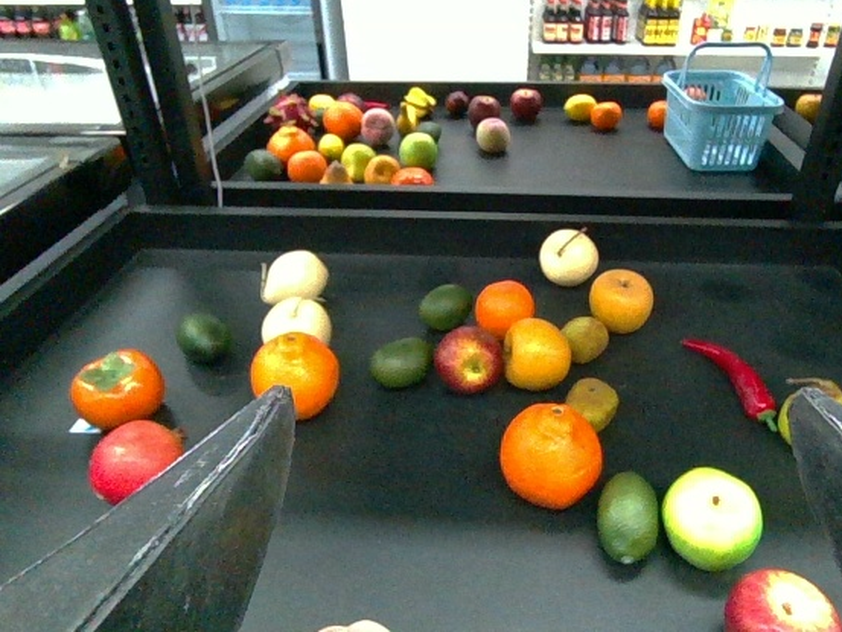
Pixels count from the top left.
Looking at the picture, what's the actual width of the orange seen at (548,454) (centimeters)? roughly 9.8 centimeters
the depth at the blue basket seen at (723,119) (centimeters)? roughly 130.0 centimeters
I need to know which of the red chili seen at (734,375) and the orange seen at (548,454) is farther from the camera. the red chili
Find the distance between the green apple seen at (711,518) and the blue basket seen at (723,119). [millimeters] roughly 998 millimeters
